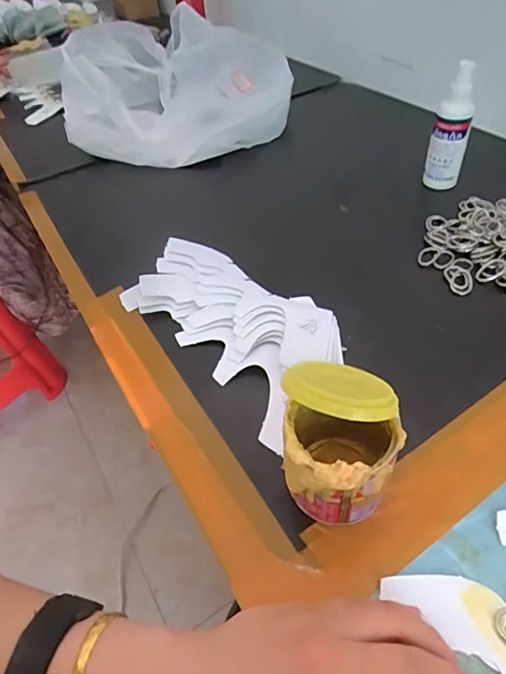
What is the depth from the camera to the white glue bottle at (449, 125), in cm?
51.6
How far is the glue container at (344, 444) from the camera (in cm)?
27.4
